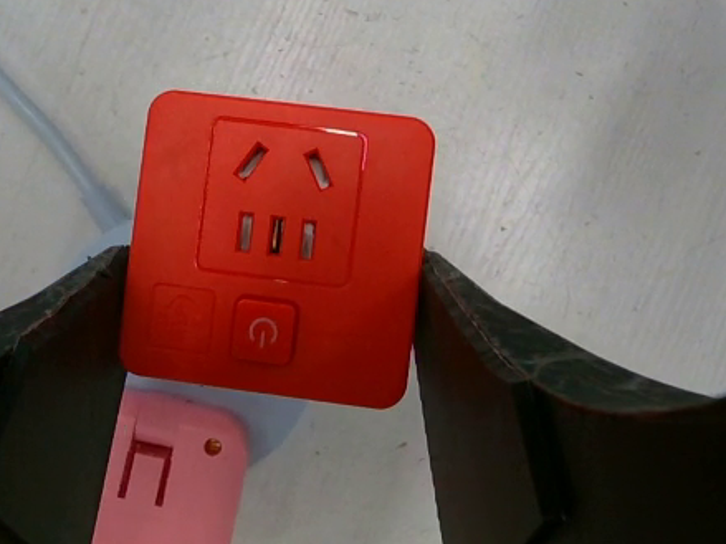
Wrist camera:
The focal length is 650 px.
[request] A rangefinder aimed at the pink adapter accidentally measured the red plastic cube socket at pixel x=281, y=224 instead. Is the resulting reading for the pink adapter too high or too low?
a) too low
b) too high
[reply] a
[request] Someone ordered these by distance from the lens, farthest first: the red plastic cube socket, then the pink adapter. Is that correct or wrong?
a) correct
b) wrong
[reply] b
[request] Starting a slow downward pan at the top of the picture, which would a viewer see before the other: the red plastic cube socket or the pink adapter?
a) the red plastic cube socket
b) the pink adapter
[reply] a
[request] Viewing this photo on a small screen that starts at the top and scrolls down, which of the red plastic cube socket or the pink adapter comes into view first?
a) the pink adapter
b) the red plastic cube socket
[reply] b
